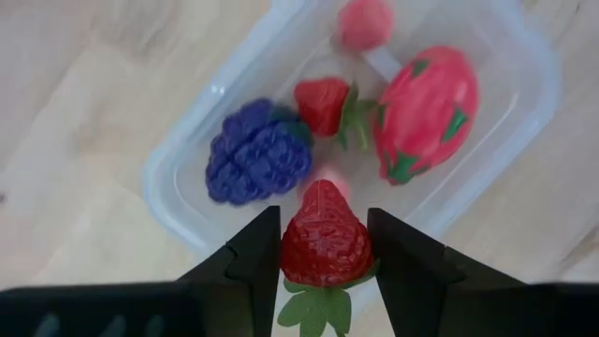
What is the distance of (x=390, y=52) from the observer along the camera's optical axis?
0.575ft

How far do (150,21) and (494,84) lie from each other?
0.206 meters

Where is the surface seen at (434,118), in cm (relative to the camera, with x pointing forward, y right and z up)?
(13.7, 6.0, 2.4)

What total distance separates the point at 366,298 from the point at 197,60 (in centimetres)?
18.6

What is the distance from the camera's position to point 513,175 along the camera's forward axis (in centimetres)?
19.8

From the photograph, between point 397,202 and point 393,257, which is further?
point 397,202

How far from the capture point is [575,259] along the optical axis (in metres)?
0.213

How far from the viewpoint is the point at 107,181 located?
7.09 inches

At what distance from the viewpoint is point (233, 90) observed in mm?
175

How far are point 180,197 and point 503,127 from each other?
0.681 feet

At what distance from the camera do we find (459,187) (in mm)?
197

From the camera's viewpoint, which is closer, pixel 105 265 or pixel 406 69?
pixel 406 69

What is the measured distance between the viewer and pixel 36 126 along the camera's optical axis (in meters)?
0.171

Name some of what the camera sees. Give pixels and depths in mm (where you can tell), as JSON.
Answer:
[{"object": "tupperware", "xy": [182, 202], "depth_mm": 186}, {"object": "clear plastic rectangular tub", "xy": [192, 220]}]

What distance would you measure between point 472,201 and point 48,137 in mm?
264

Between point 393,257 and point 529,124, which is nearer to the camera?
point 393,257

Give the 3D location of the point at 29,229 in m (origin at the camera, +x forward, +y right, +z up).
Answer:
(0.182, -0.166, -0.036)

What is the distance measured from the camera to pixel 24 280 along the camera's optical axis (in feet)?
0.617
